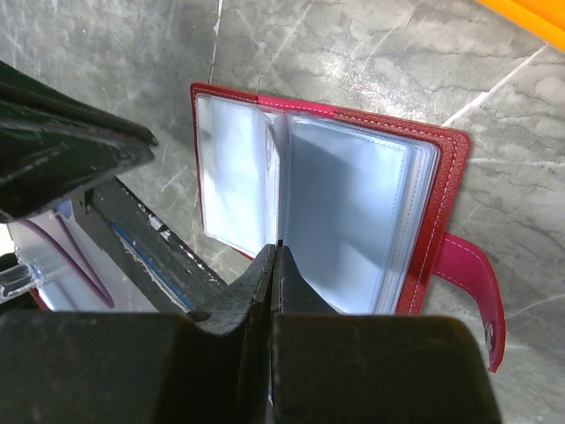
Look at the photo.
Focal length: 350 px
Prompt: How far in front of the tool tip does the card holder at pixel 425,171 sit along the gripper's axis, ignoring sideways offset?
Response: 18 mm

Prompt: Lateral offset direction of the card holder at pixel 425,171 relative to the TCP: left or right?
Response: Right

